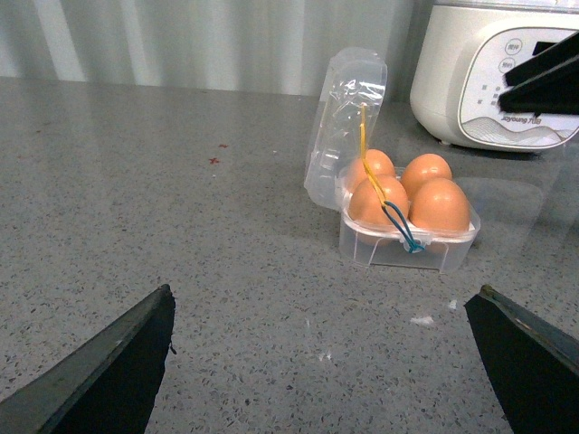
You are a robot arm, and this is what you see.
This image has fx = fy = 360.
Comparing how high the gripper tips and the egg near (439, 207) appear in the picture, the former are lower.
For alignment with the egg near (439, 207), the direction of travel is right.
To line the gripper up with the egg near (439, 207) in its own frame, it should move 9.5 cm to the right and 4.6 cm down.
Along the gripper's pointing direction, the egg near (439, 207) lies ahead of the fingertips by 14.3 cm.
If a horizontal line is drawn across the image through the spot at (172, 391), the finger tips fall above it.
